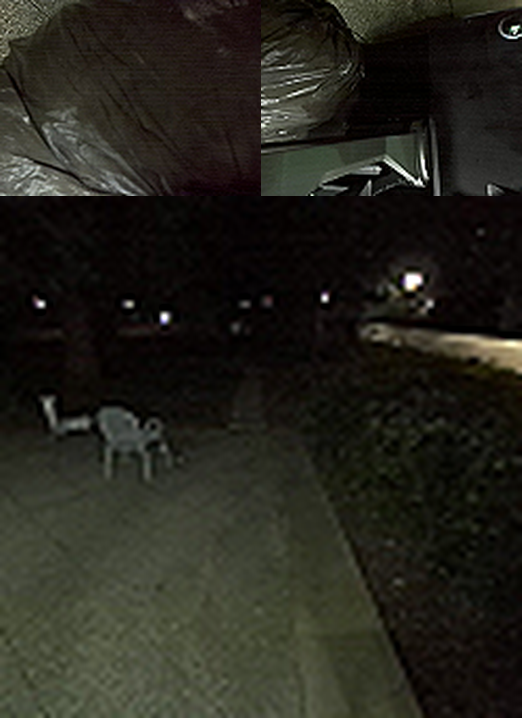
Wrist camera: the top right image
What's the distance from my viewpoint to the bag located at 281,74 in meters? Format: JSON
Answer: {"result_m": 0.260}
Camera-to-point at 428,149 range in meters? Format: JSON
Answer: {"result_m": 0.327}
For this image, determine the depth of the point at 331,31. Give it in meters. Format: JSON
Answer: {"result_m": 0.300}
which one closer to camera, the point at 264,16 or the point at 328,108? Format: JSON
Answer: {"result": "point at 264,16"}
Report the depth value at the point at 518,171. Give it in meters. Format: JSON
Answer: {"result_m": 0.315}
Of the point at 456,130 and the point at 419,138, which lies nearer to the camera? Format: JSON
Answer: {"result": "point at 419,138"}
how far apart the bag located at 281,74 and the point at 518,171
Give it in meters. Format: JSON
Answer: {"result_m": 0.392}
